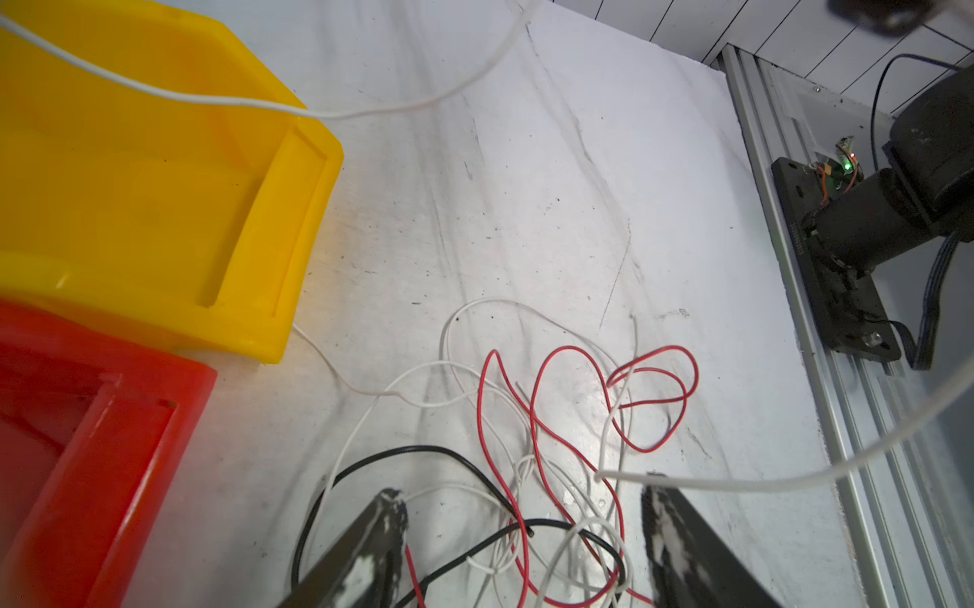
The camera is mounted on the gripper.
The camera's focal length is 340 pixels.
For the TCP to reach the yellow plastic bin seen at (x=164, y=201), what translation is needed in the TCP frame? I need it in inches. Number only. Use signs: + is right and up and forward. (-6.8, 2.1, 4.5)
